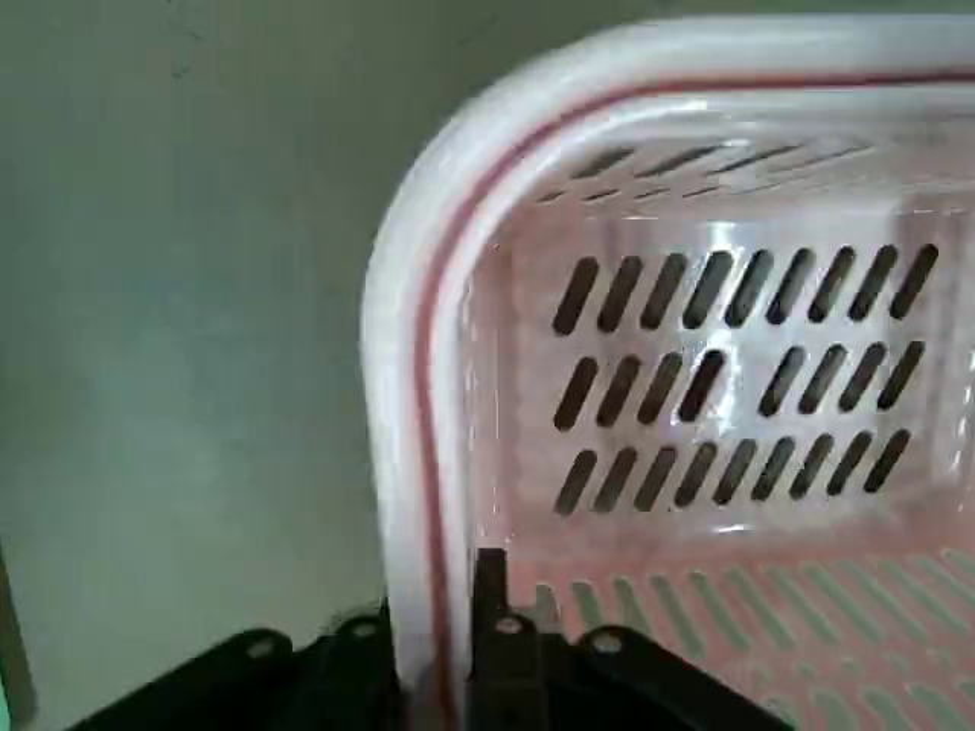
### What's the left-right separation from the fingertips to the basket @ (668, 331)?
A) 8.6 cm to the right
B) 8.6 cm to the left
A

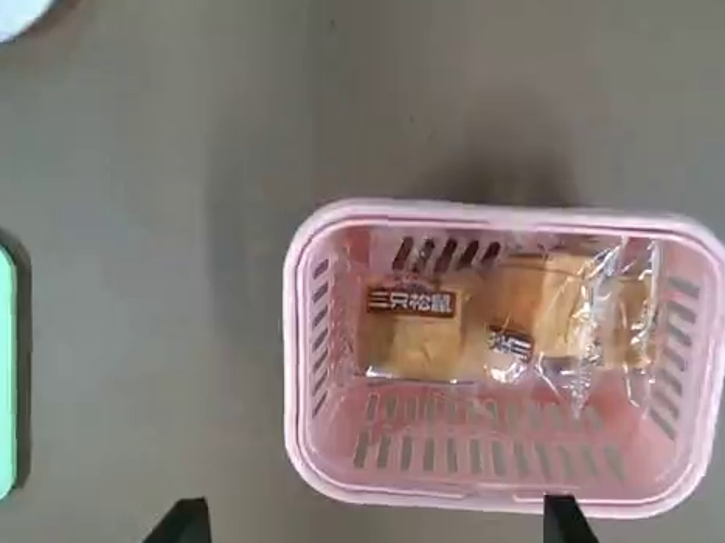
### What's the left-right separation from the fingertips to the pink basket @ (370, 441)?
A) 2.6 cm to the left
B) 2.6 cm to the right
A

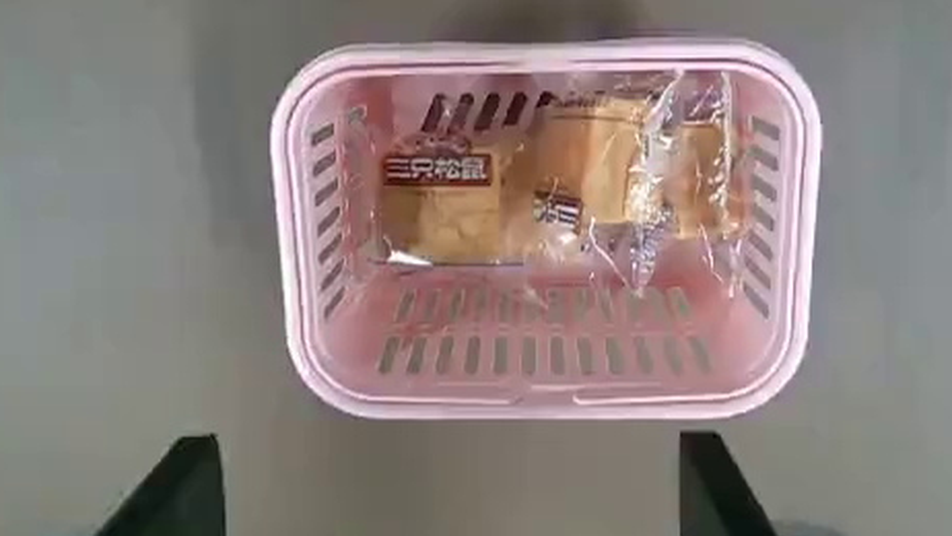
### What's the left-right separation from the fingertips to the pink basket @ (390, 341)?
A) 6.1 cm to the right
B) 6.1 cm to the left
B

